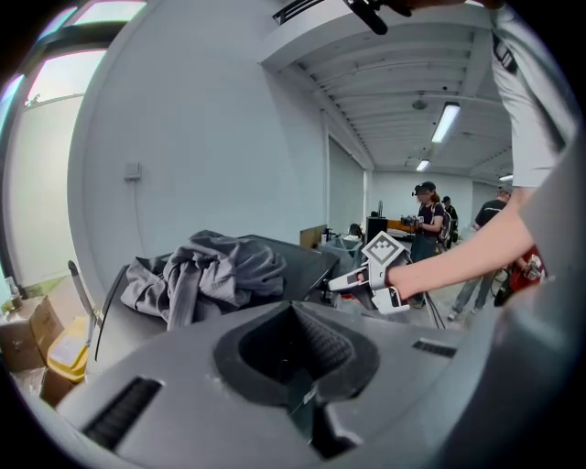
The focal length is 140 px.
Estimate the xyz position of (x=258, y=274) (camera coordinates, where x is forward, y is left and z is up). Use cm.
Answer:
(24.0, 5.8, -7.1)

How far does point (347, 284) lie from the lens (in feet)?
0.903

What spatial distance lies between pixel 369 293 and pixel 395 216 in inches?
198.07

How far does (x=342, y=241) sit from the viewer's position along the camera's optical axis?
69.97 inches

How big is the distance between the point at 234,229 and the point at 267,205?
33.7 centimetres

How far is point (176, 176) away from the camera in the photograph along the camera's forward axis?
0.575m

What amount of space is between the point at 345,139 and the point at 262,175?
7.405 ft

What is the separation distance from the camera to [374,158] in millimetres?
3634

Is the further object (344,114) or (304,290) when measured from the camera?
(344,114)

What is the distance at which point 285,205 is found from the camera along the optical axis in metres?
1.245

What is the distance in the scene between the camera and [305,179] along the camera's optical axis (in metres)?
1.423

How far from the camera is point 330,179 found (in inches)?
87.38

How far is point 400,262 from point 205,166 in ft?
3.155

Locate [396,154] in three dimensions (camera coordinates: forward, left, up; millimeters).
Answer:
(2990, -2930, 2255)

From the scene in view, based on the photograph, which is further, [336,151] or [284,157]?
[336,151]

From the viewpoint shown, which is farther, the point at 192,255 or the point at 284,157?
the point at 284,157

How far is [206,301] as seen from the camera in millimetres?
171

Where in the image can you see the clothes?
[206,270]
